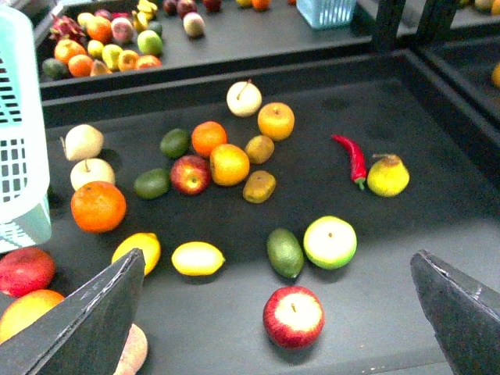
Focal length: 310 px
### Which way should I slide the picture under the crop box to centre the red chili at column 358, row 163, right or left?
left

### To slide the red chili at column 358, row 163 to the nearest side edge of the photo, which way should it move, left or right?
right

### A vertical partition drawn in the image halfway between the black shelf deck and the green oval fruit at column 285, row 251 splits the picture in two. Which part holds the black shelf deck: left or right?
right

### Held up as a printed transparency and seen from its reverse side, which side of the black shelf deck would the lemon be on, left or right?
right

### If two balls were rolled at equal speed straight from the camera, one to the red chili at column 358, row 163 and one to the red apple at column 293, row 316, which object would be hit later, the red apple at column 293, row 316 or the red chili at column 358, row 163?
the red chili

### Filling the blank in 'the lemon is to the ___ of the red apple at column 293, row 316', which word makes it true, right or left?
left

